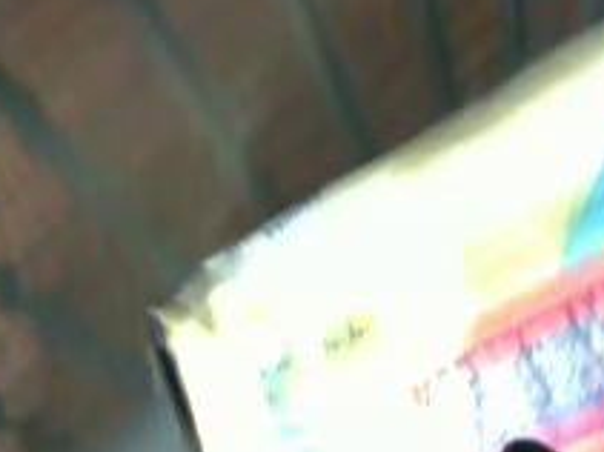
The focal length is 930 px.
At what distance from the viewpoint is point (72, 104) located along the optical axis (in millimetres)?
219

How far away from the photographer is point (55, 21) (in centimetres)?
19.7

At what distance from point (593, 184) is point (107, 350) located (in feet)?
0.509

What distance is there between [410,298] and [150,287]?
0.084 metres

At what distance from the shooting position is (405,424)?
0.276 meters

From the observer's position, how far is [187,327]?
27.7cm

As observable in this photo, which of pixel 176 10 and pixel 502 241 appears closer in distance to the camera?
pixel 176 10

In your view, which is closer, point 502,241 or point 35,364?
point 502,241

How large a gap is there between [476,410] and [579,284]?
0.144 ft

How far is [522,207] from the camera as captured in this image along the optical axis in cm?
25.6

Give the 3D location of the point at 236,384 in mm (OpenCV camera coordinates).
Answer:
(-21, 47, 279)

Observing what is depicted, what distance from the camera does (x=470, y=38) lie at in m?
0.322

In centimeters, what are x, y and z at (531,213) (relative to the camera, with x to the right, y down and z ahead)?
(5.7, -0.4, 25.7)

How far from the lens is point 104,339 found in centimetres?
30.0

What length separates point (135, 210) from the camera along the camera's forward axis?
266mm

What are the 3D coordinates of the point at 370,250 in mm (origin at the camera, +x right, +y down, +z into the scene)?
(17, 6, 262)

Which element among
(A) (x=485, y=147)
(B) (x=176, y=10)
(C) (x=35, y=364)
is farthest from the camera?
(C) (x=35, y=364)

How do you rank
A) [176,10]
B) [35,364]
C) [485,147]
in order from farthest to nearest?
[35,364] > [485,147] > [176,10]

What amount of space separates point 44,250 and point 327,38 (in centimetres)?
10.0

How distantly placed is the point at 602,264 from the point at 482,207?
35mm

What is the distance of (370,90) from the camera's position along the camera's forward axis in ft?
0.994

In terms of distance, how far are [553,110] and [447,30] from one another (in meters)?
0.069
